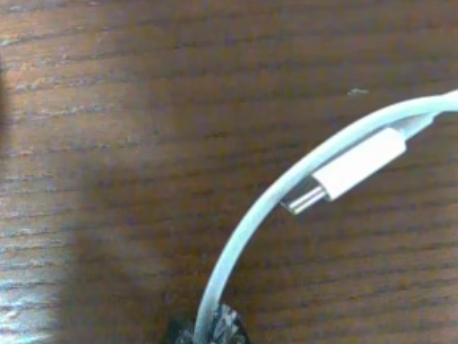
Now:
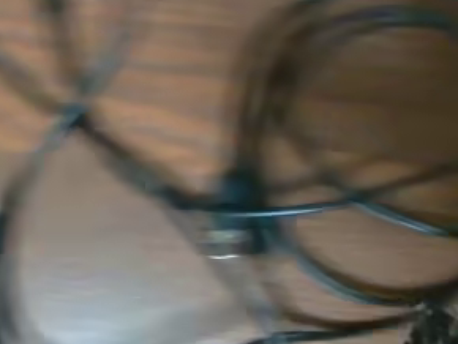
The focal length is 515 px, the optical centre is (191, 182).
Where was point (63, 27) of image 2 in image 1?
out of view
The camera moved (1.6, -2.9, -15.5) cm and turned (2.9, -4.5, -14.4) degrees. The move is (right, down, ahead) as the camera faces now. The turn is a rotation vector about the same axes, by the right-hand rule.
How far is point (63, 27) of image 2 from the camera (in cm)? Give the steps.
Match in image 1: out of view, so can't triangulate
Depth ≈ 27.7 cm
